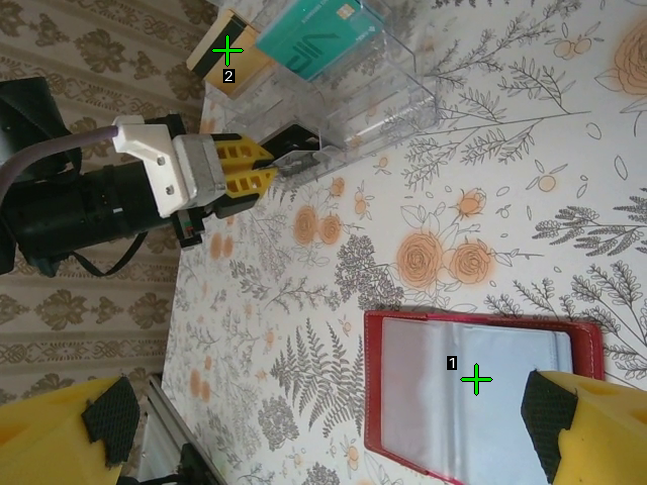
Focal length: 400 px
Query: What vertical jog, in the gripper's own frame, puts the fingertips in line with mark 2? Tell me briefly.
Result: 78 mm up relative to the gripper axis.
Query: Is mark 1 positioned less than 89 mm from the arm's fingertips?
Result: no
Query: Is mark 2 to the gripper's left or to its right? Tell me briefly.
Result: Left, as far as I can tell.
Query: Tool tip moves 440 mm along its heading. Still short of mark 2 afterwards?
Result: no
